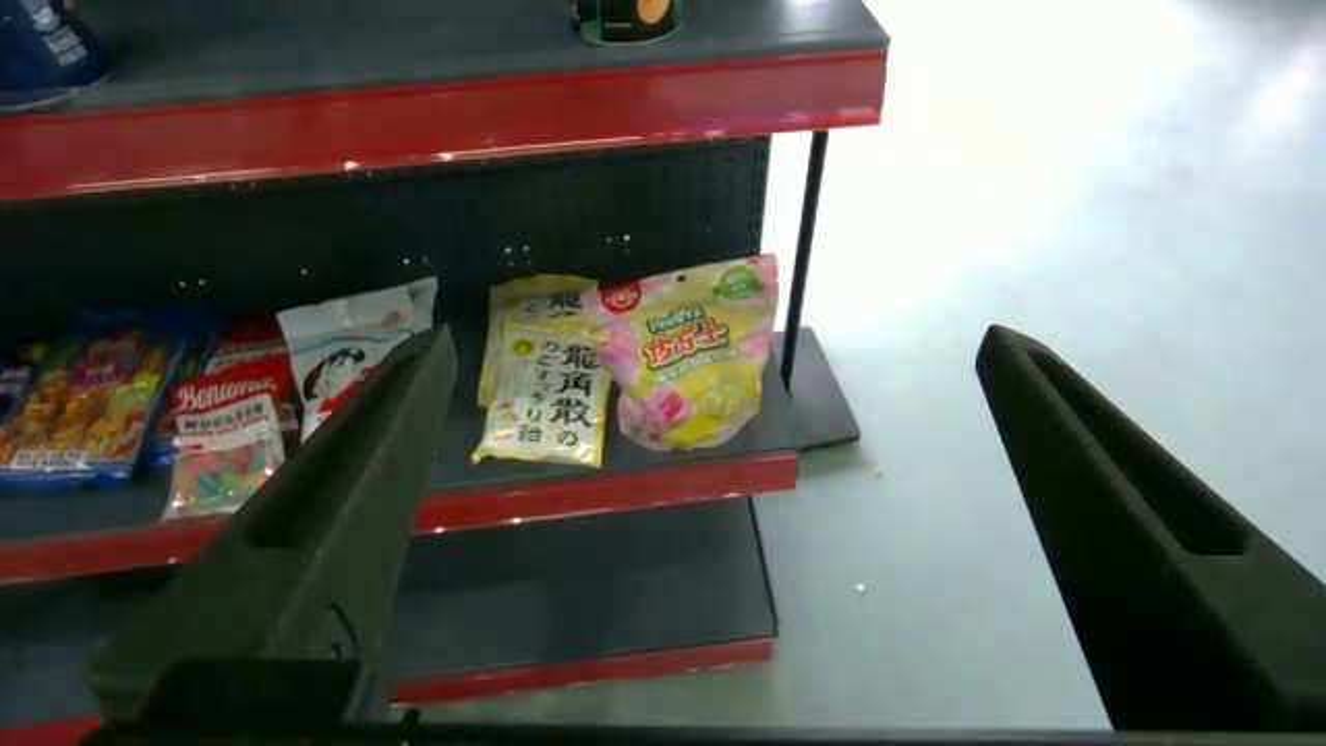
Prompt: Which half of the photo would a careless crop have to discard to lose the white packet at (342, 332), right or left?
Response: left

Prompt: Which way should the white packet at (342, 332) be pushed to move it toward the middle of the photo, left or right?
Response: right

